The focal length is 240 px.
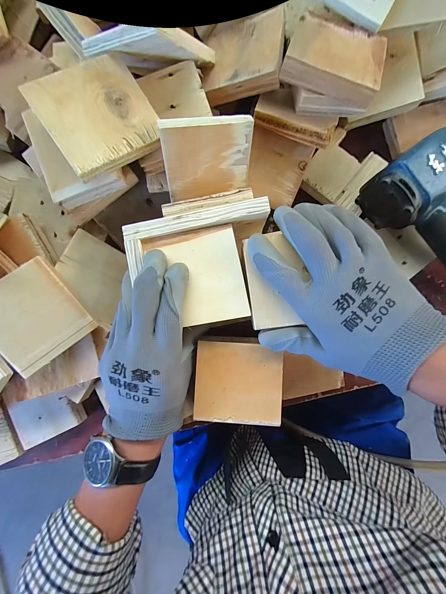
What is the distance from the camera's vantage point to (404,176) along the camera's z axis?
0.230 metres

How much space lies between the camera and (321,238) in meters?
0.203

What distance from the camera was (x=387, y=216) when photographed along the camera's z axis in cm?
25.8

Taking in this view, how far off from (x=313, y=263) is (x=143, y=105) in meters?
0.209

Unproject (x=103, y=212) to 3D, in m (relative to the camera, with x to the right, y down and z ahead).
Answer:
(-0.139, -0.099, 0.278)

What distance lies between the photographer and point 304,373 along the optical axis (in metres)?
0.289

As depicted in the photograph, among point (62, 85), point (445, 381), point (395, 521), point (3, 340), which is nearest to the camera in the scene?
point (445, 381)

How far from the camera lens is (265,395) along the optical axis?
0.816 ft

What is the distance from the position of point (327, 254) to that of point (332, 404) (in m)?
0.319

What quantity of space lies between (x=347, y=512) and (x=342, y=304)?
0.264 metres

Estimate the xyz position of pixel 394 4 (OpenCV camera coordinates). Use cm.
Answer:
(16.5, -28.2, 22.9)

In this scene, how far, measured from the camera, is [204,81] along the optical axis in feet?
0.829

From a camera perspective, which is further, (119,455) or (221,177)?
(221,177)

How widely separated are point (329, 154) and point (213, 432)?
447 mm

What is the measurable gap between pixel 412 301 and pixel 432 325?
22 mm

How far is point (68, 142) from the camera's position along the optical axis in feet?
0.660

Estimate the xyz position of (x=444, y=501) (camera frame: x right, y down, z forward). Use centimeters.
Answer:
(91.7, 84.9, 98.6)

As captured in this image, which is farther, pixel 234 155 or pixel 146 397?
pixel 234 155

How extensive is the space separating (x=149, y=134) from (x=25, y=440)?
0.380 meters

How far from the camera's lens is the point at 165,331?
0.206m

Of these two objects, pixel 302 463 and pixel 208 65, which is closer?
pixel 208 65

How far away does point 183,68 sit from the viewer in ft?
0.775

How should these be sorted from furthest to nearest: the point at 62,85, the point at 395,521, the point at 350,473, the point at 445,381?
the point at 350,473
the point at 395,521
the point at 62,85
the point at 445,381
